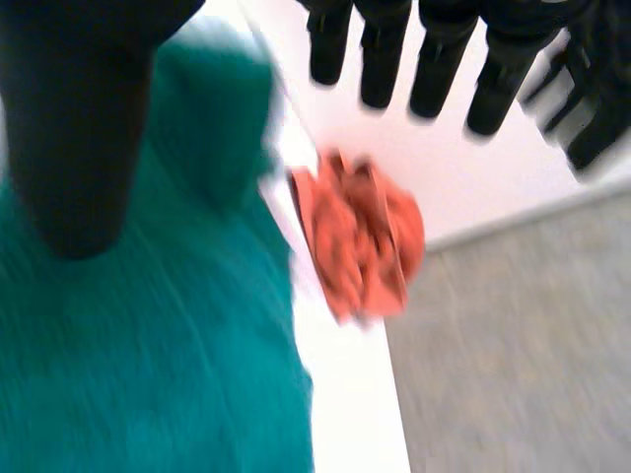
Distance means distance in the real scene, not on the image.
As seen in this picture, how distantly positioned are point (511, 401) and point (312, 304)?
0.37m

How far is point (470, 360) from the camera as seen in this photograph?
0.60 meters

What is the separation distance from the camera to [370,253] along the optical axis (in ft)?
1.41

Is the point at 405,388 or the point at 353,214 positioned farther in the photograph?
the point at 405,388

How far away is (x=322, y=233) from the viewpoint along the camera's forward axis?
0.41 m

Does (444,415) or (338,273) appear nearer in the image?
(338,273)

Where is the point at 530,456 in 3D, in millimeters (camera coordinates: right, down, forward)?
(277, 283, 487)

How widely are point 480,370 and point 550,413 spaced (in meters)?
0.10

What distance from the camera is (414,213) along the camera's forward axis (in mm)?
513

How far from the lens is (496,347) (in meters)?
0.60

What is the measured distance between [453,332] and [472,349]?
4.4 centimetres

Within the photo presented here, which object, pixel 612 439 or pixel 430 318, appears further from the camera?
pixel 430 318

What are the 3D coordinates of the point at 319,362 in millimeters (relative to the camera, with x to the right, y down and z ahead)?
(7, 116, 350)

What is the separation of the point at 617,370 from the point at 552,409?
0.10m

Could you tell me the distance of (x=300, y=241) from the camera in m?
0.40

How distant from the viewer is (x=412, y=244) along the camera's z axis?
505 millimetres

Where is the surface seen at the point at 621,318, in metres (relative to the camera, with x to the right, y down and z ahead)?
(0.441, 0.122, 0.547)

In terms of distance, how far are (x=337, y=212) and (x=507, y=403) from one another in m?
0.38

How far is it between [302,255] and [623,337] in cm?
47.9

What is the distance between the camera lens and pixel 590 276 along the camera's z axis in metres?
0.61

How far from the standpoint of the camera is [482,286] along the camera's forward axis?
0.69m
